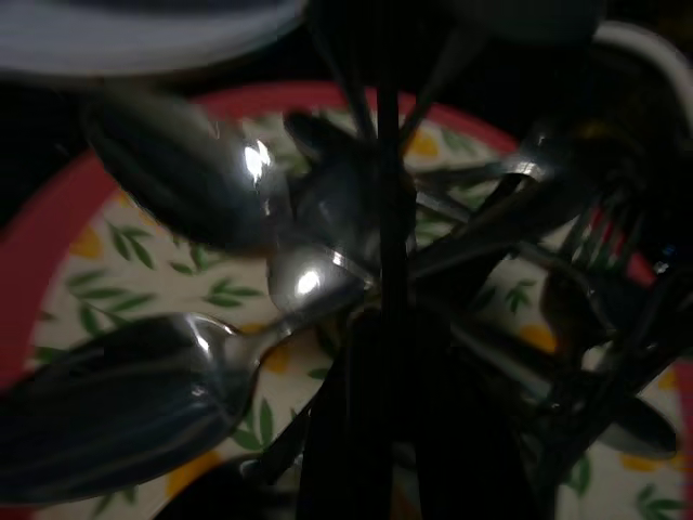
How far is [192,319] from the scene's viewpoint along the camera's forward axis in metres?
0.121

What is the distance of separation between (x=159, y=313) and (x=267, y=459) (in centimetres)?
5.1

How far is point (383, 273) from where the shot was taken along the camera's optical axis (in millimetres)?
99

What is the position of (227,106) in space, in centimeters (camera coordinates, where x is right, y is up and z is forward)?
(-4.7, 5.8, 16.6)

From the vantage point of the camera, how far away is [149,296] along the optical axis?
0.129 metres

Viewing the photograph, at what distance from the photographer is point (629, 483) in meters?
0.121

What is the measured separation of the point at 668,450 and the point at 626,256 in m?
0.060

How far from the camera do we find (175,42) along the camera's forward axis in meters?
0.183

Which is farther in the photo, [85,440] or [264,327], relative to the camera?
[264,327]

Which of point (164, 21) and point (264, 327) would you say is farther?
point (164, 21)

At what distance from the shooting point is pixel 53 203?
5.39 inches

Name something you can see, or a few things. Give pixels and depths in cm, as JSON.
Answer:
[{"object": "spoon", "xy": [185, 163], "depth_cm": 13.5}]

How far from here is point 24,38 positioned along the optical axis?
0.171 metres

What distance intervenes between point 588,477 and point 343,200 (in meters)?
0.105

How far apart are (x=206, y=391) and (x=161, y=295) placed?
0.035m

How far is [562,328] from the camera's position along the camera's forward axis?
134 millimetres

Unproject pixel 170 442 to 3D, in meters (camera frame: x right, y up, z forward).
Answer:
(-0.043, -0.044, 0.104)

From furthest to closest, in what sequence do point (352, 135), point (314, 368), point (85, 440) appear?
1. point (352, 135)
2. point (314, 368)
3. point (85, 440)
